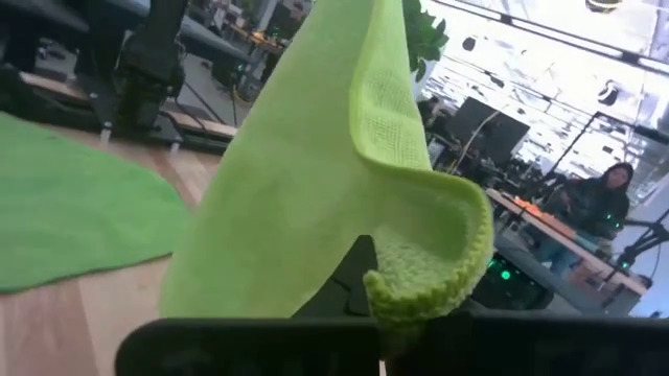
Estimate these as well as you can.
The direct distance between pixel (83, 249) and the person at (601, 204) works out to 3.41 m.
Relative to the camera, the person at (601, 204) sits at a depth of 2.74 m.
Between pixel (264, 200) and pixel (571, 153), the lens is nearest to pixel (264, 200).
Between pixel (28, 174) and pixel (650, 23), the one that lies farther from the camera is pixel (650, 23).
From the viewpoint of this photo, pixel (66, 119) is 0.49 m away.
